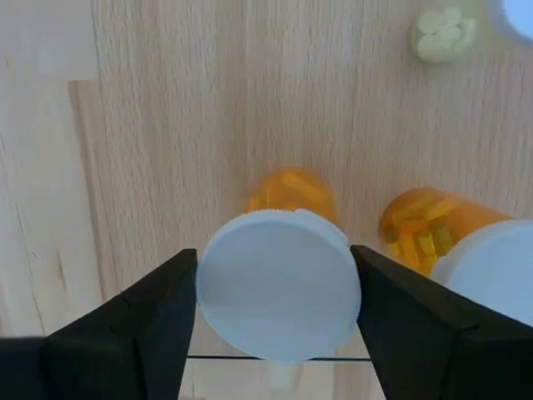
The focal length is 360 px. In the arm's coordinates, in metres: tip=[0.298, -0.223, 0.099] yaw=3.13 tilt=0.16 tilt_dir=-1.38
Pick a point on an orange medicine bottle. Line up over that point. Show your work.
Orange medicine bottle: at (289, 195)
Spot straight below the gripper: (269, 263)
Gap right in the image: about 0.011 m
Gap up in the image: about 0.012 m
Image right, in the arm's axes = (cos(yaw), sin(yaw)) = (cos(3.13), sin(3.13)) = (-1.000, 0.012)
Image up, in the arm's axes = (-sin(yaw), cos(yaw)) = (-0.012, -1.000)
Move = gap right * image right + gap up * image up = 0.011 * (-1.000, 0.012) + 0.012 * (-0.012, -1.000) = (-0.011, -0.012) m
New position = tip + move = (0.298, -0.223) + (-0.011, -0.012) = (0.287, -0.235) m
Distance to move = sqrt((-0.011)^2 + (-0.012)^2) = 0.016 m
Lined up before moving (within 0.02 m)? 0.016 < 0.02, so yes
